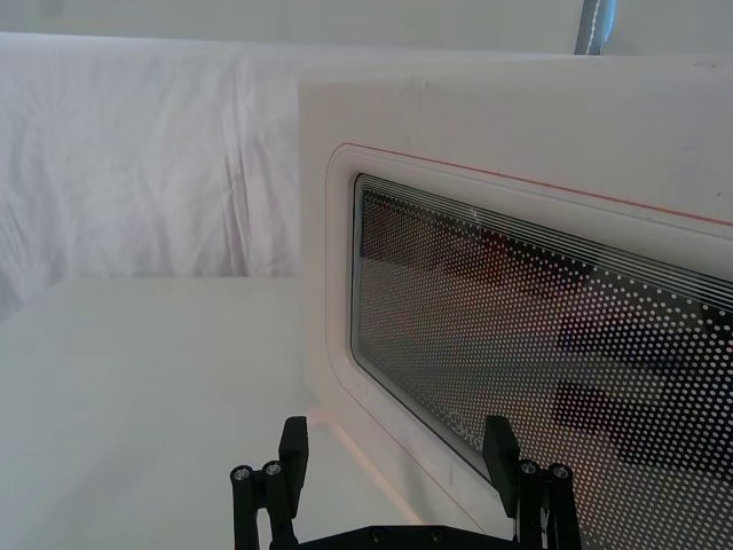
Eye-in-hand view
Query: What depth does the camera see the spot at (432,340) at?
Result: 23.7 centimeters.
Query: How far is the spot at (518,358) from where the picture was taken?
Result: 19.3 centimeters.
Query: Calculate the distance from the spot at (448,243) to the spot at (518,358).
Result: 6.0 centimeters.
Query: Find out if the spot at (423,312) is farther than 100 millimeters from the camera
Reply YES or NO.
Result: YES.
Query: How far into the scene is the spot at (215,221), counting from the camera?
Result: 67.0 centimeters.
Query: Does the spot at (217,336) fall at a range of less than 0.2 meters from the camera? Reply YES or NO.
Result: NO.
